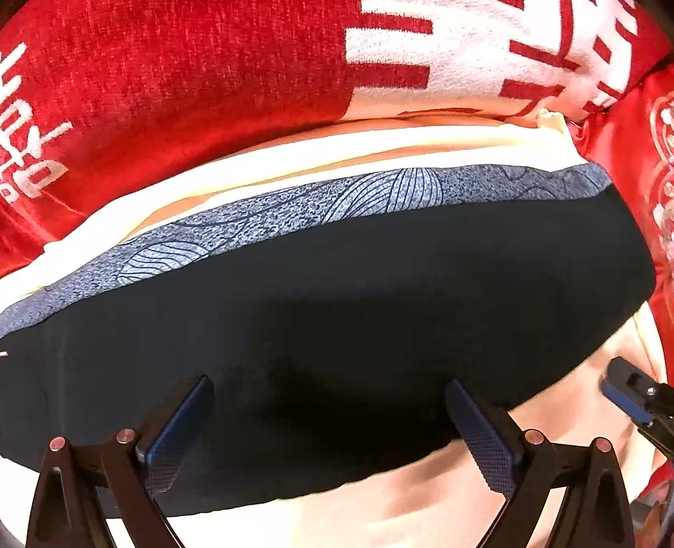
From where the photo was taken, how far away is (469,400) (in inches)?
3.62

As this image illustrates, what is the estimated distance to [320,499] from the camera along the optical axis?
118mm

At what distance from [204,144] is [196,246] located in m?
0.086

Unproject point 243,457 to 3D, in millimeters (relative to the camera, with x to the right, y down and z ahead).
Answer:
(-50, 98, 124)

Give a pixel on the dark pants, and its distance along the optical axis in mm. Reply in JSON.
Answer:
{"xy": [326, 312], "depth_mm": 151}

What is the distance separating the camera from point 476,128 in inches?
8.23

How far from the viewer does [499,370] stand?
0.460 ft

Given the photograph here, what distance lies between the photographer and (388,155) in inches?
8.22

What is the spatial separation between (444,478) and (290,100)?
0.254 metres

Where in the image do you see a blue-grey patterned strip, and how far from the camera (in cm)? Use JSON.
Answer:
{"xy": [280, 216], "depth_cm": 17.4}

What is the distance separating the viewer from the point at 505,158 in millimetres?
208

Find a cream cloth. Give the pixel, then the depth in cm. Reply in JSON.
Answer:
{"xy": [418, 509], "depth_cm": 11.5}

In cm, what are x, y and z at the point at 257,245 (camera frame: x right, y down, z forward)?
(-5.0, -1.8, 17.4)

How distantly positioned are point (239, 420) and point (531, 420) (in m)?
0.175

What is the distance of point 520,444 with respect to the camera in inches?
2.33

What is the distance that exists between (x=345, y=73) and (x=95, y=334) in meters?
0.255

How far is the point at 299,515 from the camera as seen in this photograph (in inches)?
4.52

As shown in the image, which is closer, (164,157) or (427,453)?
(427,453)

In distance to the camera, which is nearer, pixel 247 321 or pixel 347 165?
pixel 247 321

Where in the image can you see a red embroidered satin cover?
(665,211)
